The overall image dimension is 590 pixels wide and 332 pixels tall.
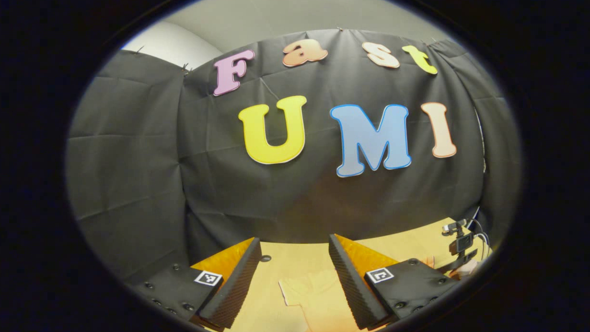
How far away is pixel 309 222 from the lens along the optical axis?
0.713 meters

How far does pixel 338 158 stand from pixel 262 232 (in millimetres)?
596

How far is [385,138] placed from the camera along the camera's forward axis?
61.6cm

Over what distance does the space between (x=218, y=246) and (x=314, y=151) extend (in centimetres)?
95.1

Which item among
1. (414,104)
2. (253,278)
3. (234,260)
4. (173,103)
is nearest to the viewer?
(234,260)

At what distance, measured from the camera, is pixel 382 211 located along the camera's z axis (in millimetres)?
646

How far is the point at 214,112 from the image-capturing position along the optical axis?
2.995 feet

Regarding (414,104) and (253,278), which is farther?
(414,104)

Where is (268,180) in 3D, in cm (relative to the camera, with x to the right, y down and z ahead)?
(-13.0, 7.9, 74.5)

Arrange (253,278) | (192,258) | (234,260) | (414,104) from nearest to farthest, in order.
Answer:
(234,260) < (253,278) < (414,104) < (192,258)

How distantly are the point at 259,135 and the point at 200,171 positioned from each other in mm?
485

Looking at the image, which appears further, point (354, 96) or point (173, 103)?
point (173, 103)

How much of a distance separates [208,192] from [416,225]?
1271mm

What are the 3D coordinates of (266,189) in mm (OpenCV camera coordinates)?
(-144, 132, 748)

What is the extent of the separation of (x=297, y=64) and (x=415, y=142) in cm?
89.9

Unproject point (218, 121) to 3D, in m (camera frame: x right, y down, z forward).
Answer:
(-0.504, -0.335, 0.884)

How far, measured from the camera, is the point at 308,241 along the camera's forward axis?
2.380ft

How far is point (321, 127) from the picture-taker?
0.709 metres

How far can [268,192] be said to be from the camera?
0.746 metres

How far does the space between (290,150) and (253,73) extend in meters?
0.754

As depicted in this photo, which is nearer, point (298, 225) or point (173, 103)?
point (298, 225)

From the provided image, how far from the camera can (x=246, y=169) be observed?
2.543ft

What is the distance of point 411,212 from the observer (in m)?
0.613
